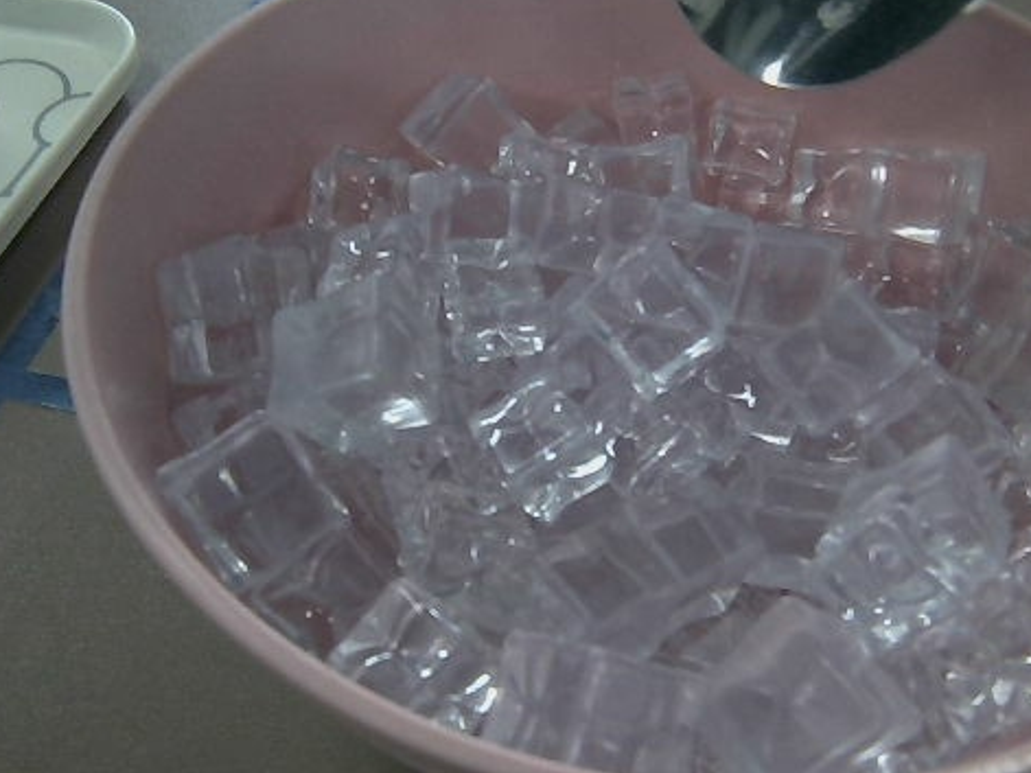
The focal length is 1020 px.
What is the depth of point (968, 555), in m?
0.168
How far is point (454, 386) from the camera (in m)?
0.191
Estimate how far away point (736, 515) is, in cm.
19.5
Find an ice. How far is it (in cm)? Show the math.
Position in the image: (578, 723)
Edge pixels: (499, 684), (694, 733)
Size in pixels = √((694 − 499)² + (733 − 684)²) = 201 px
True size ≈ 2.9 cm
Depth = focal length × true size / size in pixels = 1020 × 2.9 / 201 = 14.7 cm
